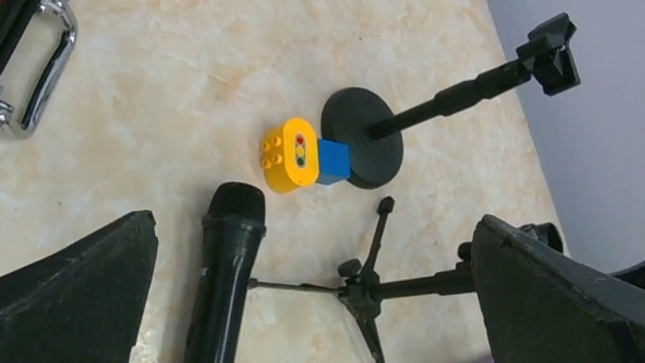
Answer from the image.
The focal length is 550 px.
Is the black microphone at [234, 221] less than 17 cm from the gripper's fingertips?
No.
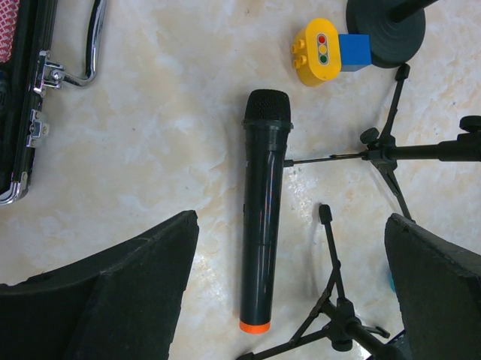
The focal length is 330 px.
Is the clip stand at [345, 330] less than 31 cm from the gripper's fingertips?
Yes.
